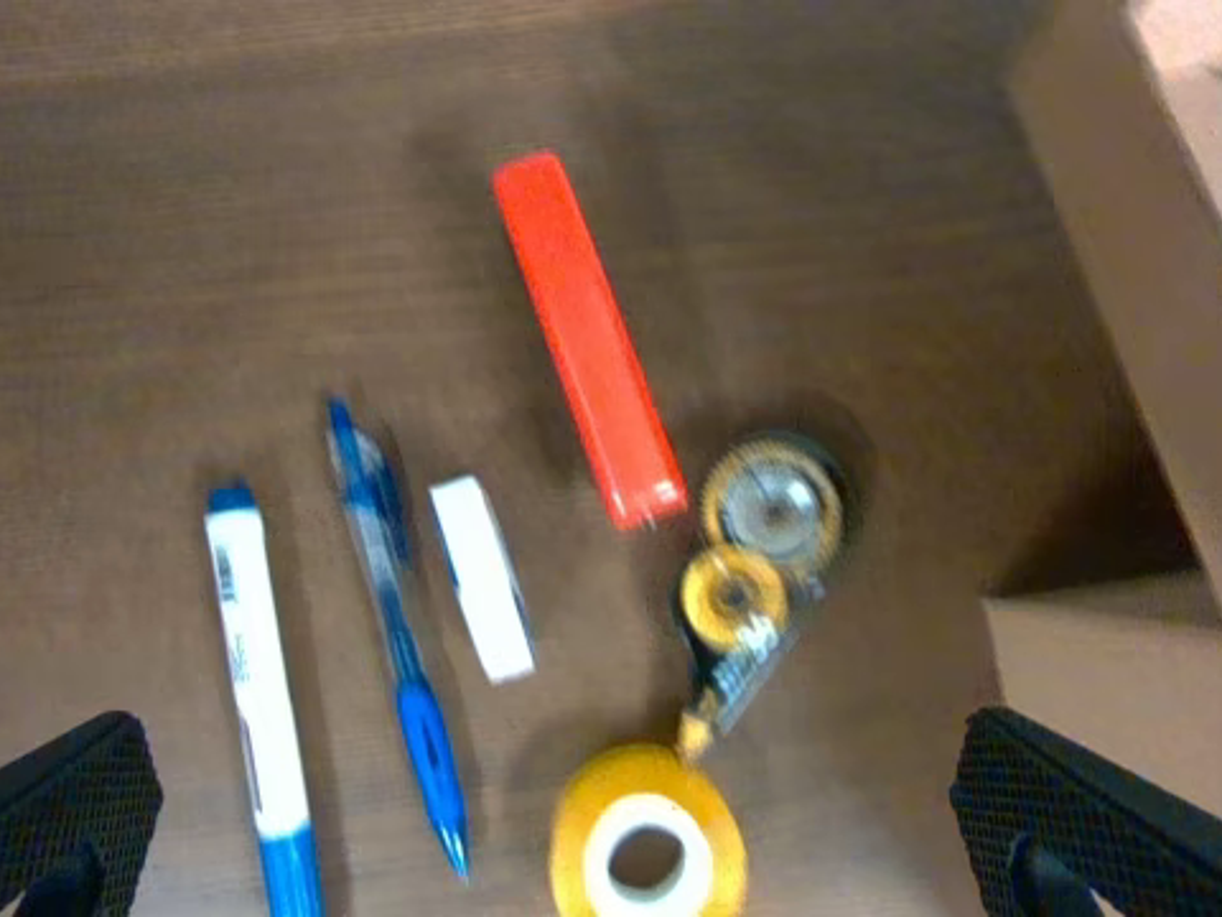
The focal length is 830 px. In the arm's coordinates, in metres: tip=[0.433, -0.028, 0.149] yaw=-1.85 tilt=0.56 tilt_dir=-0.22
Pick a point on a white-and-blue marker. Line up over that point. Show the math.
White-and-blue marker: at (235, 523)
Going straight down, the gripper lands at: (582, 625)
Gap right in the picture ≈ -0.102 m
Gap up in the picture ≈ 0.030 m
Picture right, in the arm's axes = (cos(yaw), sin(yaw)) = (cos(-1.85), sin(-1.85)) = (-0.276, -0.961)
Picture up, in the arm's axes = (-sin(yaw), cos(yaw)) = (0.961, -0.276)
Move = gap right * picture right + gap up * picture up = -0.102 * (-0.276, -0.961) + 0.030 * (0.961, -0.276) = (0.057, 0.090) m
Goal = tip + move = (0.433, -0.028) + (0.057, 0.090) = (0.490, 0.062) m
Distance to move = sqrt(0.057^2 + 0.090^2) = 0.107 m
Lined up to begin with (within 0.02 m)? 0.107 >= 0.02, so no
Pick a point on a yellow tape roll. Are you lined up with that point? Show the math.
Yellow tape roll: at (635, 790)
Going straight down, the gripper lands at: (582, 625)
Gap right in the picture ≈ 0.015 m
Gap up in the picture ≈ -0.044 m
Picture right, in the arm's axes = (cos(yaw), sin(yaw)) = (cos(-1.85), sin(-1.85)) = (-0.276, -0.961)
Picture up, in the arm's axes = (-sin(yaw), cos(yaw)) = (0.961, -0.276)
Move = gap right * picture right + gap up * picture up = 0.015 * (-0.276, -0.961) + (-0.044) * (0.961, -0.276) = (-0.046, -0.002) m
Goal = tip + move = (0.433, -0.028) + (-0.046, -0.002) = (0.387, -0.030) m
Distance to move = sqrt((-0.046)^2 + (-0.002)^2) = 0.046 m
Lined up (within 0.02 m)? 0.046 >= 0.02, so no
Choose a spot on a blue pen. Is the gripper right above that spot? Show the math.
Blue pen: at (370, 495)
Going straight down, the gripper lands at: (582, 625)
Gap right in the picture ≈ -0.064 m
Gap up in the picture ≈ 0.039 m
Picture right, in the arm's axes = (cos(yaw), sin(yaw)) = (cos(-1.85), sin(-1.85)) = (-0.276, -0.961)
Picture up, in the arm's axes = (-sin(yaw), cos(yaw)) = (0.961, -0.276)
Move = gap right * picture right + gap up * picture up = -0.064 * (-0.276, -0.961) + 0.039 * (0.961, -0.276) = (0.055, 0.051) m
Goal = tip + move = (0.433, -0.028) + (0.055, 0.051) = (0.488, 0.023) m
Distance to move = sqrt(0.055^2 + 0.051^2) = 0.075 m
Lined up (within 0.02 m)? 0.075 >= 0.02, so no
